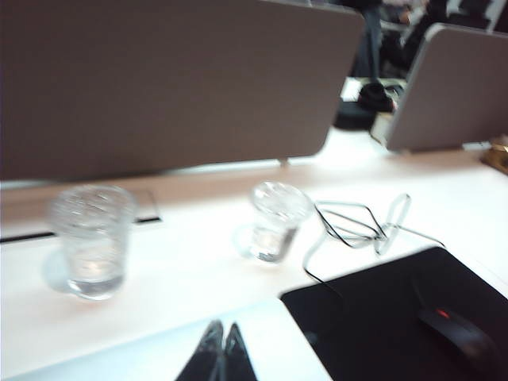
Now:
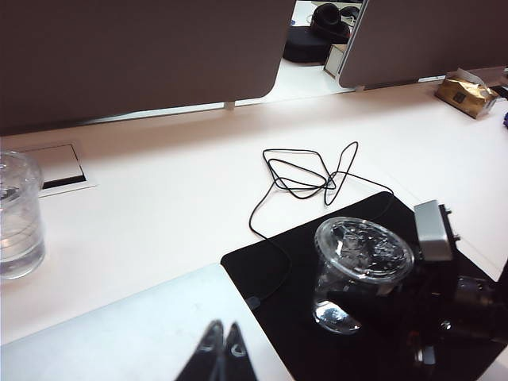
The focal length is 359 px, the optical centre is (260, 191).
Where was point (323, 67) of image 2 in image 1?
[369, 133]
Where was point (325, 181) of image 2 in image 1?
[375, 233]
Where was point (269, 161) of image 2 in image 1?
[321, 212]
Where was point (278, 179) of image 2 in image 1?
[330, 228]
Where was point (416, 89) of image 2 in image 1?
[462, 154]
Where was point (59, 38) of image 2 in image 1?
[152, 102]
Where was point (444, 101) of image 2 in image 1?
[492, 166]
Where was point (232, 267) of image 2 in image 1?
[291, 304]
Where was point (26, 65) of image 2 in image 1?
[122, 123]
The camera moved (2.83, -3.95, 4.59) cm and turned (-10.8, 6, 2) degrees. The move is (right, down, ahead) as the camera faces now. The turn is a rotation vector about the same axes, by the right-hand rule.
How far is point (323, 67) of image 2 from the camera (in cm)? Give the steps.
In image 1: (369, 133)
Lens distortion: small
Corrected for the turn = (369, 133) rotated by (10.8, -6, -2) degrees = (330, 60)
Disparity in x = 330 - 323 = 7 px, too small to triangulate
Depth ~ 107.4 cm
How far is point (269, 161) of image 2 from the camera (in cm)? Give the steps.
In image 1: (321, 212)
Lens distortion: small
Corrected for the turn = (321, 212) rotated by (10.8, -6, -2) degrees = (283, 143)
Disparity in y = 143 - 161 = -18 px
Pixels from centre = 143 - 191 = -48 px
Depth = (focal length * move down - pixels from centre * move ahead) / disparity = (359 * (-3.95) - (-48) * 4.59) / (-18) = (-1418.05 - (-220.32)) / (-18) = -1197.73 / (-18) = 66.5 cm
